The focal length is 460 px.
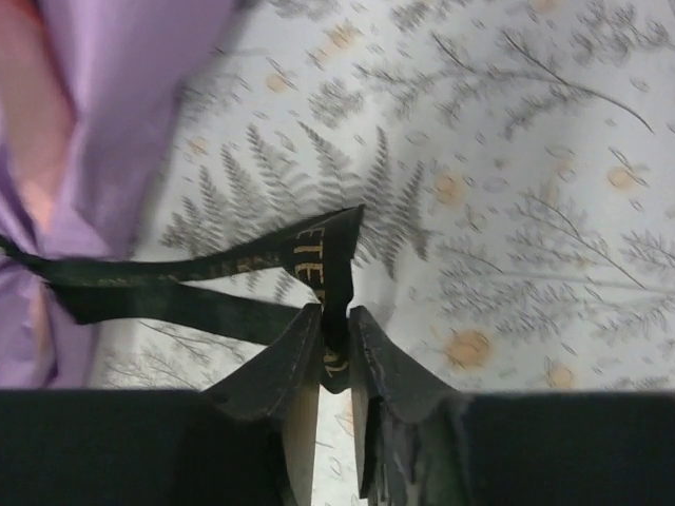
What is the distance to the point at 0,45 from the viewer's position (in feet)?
0.559

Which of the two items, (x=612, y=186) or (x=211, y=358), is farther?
(x=211, y=358)

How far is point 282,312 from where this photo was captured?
0.835 ft

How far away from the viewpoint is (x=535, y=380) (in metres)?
0.223

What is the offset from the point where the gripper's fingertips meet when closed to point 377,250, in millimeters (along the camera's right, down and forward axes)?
(21, -21, 90)

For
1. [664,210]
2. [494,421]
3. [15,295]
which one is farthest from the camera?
[15,295]

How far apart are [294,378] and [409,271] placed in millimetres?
158

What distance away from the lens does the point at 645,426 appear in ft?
0.104

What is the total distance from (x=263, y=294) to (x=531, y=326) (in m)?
0.142

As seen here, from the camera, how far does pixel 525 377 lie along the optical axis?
224 millimetres

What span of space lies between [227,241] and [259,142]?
59mm

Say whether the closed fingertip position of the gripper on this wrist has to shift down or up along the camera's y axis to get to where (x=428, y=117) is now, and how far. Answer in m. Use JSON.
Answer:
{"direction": "up", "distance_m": 0.088}

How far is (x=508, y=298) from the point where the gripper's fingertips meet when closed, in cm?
11.3

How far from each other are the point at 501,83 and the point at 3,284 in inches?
10.53

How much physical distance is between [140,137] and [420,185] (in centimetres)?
14.3

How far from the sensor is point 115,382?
28.9cm

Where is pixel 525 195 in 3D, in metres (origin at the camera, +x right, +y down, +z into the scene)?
(0.090, -0.028, 0.219)

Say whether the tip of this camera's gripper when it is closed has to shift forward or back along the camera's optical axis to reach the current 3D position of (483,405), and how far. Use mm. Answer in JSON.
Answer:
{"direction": "back", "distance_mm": 116}

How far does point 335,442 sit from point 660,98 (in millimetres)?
232

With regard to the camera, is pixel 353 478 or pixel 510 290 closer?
pixel 510 290

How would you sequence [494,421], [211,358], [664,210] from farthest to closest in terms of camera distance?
[211,358], [664,210], [494,421]

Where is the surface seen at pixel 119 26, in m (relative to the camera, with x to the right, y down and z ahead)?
(-0.085, -0.088, 0.177)

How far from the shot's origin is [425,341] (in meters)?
0.236

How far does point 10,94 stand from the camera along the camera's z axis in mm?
177

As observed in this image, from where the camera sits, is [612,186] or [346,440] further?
[346,440]

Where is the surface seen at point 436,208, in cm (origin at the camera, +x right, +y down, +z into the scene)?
(5.0, -2.3, 23.0)

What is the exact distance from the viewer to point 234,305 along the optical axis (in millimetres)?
262
